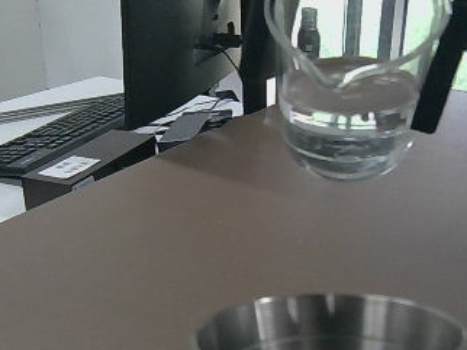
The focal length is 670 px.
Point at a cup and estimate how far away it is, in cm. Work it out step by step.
Location: (348, 92)
Opposite edges: (272, 35), (422, 80)
Size in the image = √((422 - 272)² + (80 - 35)²) = 157 px
Real size ≈ 5.1 cm
Distance from the camera = focal length · real size / size in the image = 670 · 5.1 / 157 = 21.8 cm
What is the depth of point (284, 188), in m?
0.805
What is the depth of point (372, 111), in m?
0.225
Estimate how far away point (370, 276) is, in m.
0.616
